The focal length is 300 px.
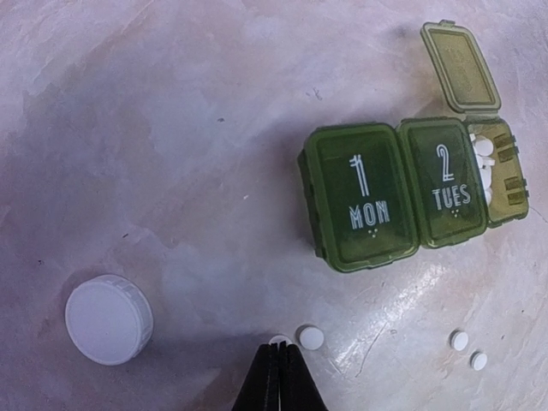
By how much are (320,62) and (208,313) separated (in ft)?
0.336

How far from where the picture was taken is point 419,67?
0.114m

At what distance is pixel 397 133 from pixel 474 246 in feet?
0.212

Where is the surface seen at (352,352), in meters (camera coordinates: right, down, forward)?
(0.028, 0.053, 0.099)

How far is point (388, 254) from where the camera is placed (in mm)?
79

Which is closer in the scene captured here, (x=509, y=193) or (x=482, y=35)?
(x=509, y=193)

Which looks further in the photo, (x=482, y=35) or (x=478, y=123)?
(x=482, y=35)

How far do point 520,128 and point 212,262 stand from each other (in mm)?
161

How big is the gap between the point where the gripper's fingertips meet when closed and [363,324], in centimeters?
3.2

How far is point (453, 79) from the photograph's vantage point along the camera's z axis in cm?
9.4

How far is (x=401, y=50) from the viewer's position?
0.376ft

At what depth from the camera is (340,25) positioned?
0.371 ft

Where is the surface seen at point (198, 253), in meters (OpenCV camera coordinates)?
(-0.026, 0.016, 0.098)

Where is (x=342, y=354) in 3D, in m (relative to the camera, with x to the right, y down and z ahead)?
(0.024, 0.053, 0.098)

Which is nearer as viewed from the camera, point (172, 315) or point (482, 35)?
point (172, 315)

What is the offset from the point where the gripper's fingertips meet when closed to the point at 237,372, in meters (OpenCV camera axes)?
(-0.014, 0.007, 0.000)

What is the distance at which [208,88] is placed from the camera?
10.5 cm

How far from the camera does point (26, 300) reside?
0.090m

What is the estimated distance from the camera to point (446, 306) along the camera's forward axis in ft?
0.339

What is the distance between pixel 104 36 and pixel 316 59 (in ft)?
0.305

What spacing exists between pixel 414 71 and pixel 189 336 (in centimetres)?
13.9

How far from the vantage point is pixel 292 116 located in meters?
0.106

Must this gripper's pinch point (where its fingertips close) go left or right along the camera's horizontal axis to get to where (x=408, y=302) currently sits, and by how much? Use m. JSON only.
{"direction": "right", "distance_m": 0.049}

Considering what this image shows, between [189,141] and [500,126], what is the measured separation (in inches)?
4.68

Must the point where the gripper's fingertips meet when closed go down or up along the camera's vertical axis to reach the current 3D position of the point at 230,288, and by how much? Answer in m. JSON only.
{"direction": "up", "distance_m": 0.023}
